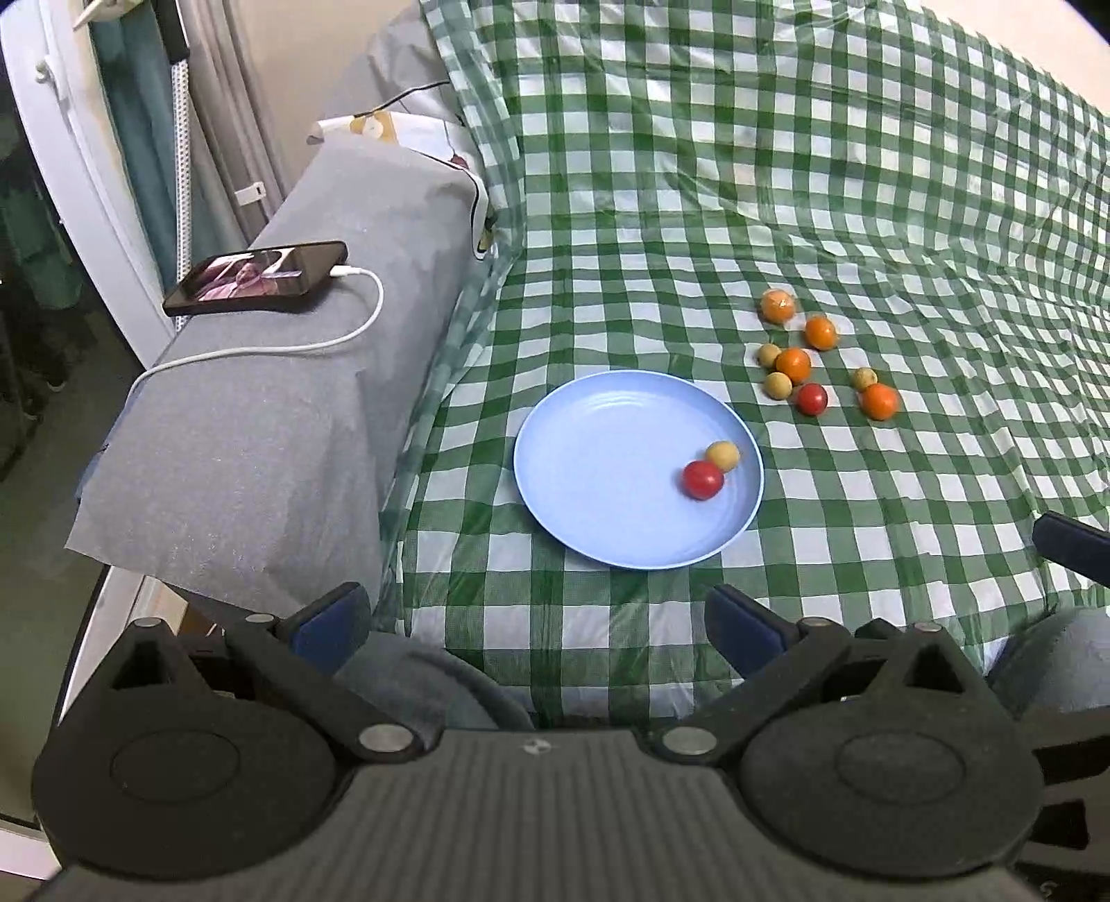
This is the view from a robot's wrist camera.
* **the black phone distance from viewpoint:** 0.330 m
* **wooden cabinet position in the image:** not visible
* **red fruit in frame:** yes
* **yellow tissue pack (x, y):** not in view
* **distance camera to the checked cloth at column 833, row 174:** 0.579 m
